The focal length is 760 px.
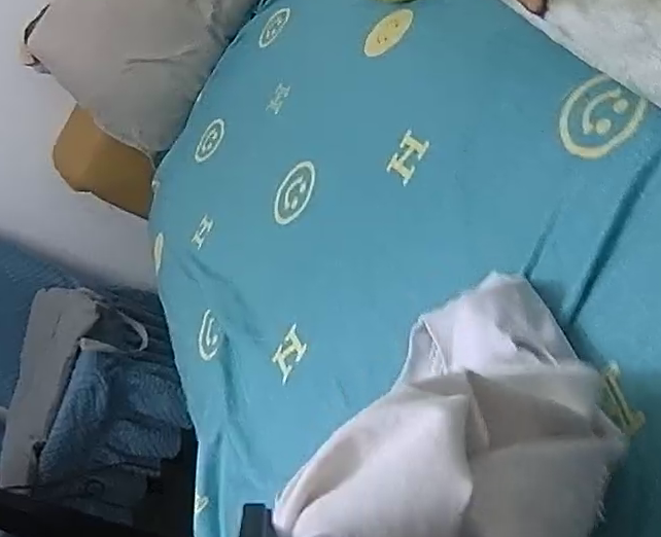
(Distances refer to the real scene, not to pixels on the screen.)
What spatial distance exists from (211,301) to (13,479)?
66.9 centimetres

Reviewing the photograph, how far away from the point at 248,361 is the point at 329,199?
7.04 inches

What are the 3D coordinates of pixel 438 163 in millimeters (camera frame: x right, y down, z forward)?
(88, -87, 621)

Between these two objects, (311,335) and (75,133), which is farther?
(75,133)

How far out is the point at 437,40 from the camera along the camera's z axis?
0.72 meters

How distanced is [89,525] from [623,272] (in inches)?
35.84

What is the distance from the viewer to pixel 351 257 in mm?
678

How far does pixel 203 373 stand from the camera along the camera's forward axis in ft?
2.82

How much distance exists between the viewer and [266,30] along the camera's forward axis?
1.16 m

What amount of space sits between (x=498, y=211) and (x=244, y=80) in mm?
706

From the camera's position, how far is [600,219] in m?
0.44

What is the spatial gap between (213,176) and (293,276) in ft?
1.24

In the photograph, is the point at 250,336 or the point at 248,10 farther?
the point at 248,10

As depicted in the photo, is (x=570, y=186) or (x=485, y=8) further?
(x=485, y=8)

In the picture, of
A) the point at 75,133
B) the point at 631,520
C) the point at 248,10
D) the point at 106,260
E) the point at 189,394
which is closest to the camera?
the point at 631,520

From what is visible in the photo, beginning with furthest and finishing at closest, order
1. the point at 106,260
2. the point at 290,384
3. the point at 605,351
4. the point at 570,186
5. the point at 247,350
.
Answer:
the point at 106,260, the point at 247,350, the point at 290,384, the point at 570,186, the point at 605,351

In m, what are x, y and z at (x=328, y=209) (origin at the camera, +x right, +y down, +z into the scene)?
(-0.001, -0.058, 0.753)

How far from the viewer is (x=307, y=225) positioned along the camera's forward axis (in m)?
0.78

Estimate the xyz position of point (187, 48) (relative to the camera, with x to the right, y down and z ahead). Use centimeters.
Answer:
(-23.5, -37.4, 124.3)

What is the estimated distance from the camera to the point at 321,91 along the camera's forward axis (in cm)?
88.8

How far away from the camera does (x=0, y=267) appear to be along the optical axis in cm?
149.3

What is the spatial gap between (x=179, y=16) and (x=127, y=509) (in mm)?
880

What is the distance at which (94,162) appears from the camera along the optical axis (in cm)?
136.8
